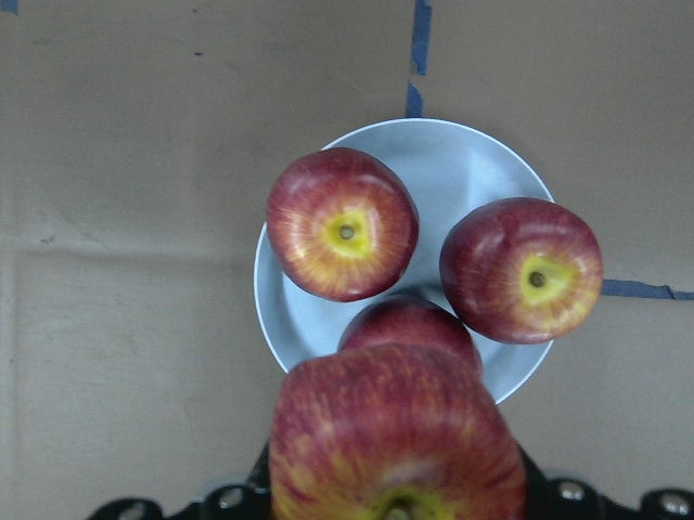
I'm curious how wide the apple at pixel [522, 260] is. Measure in millimeters.
78 millimetres
